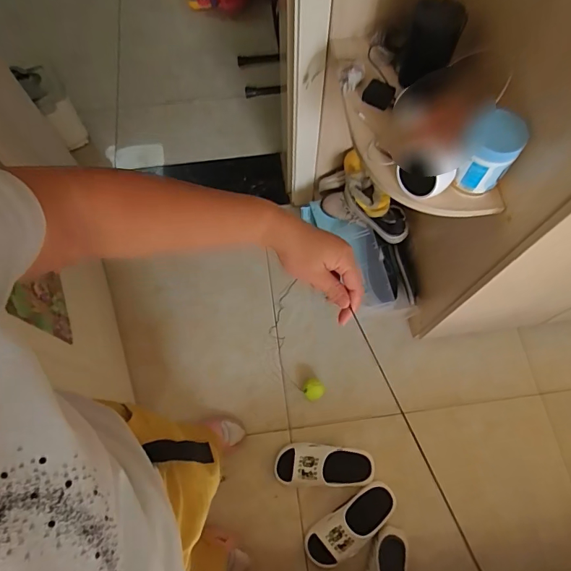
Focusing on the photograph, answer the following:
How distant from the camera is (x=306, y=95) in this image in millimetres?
1087

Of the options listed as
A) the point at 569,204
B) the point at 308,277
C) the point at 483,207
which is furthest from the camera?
the point at 483,207

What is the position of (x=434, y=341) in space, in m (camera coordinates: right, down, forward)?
(0.479, 0.181, 1.330)

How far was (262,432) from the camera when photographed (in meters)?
1.262

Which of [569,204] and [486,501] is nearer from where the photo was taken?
[569,204]

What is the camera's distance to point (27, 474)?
0.214 meters

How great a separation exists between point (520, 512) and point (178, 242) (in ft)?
4.687

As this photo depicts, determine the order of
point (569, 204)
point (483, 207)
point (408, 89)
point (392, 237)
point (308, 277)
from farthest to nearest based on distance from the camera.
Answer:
point (392, 237), point (408, 89), point (483, 207), point (569, 204), point (308, 277)

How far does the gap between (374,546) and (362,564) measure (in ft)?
0.182

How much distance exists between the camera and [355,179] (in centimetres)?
122.3

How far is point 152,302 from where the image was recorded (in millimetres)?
1423

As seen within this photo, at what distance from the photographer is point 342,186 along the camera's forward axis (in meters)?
1.344

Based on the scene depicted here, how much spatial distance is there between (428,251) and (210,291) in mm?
697

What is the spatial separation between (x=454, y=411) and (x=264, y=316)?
0.672 metres

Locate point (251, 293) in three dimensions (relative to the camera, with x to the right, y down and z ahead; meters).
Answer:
(-0.107, 0.027, 1.318)

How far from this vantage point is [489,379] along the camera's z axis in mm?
1300

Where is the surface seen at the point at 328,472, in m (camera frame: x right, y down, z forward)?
(0.124, 0.539, 1.189)

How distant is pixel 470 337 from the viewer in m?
1.315

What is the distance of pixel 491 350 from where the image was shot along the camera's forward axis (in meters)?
1.317

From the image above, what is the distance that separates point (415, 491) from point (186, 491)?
94.8 centimetres

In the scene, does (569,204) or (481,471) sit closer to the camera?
(569,204)

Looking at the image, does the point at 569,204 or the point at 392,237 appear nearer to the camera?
the point at 569,204

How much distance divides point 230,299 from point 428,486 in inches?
33.02
